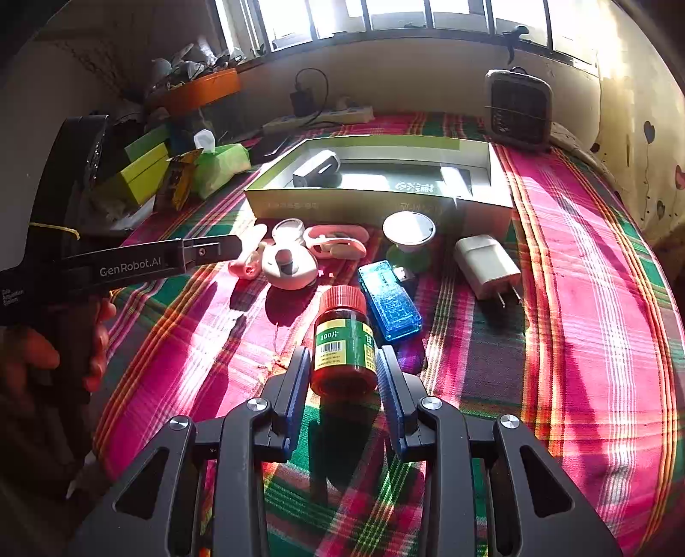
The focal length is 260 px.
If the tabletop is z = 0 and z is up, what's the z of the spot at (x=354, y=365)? 3.4 cm
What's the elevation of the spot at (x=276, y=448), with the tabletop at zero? 5.9 cm
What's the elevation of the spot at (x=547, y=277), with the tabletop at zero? 0.0 cm
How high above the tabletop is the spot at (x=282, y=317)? 0.0 cm
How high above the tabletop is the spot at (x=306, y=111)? 3.6 cm
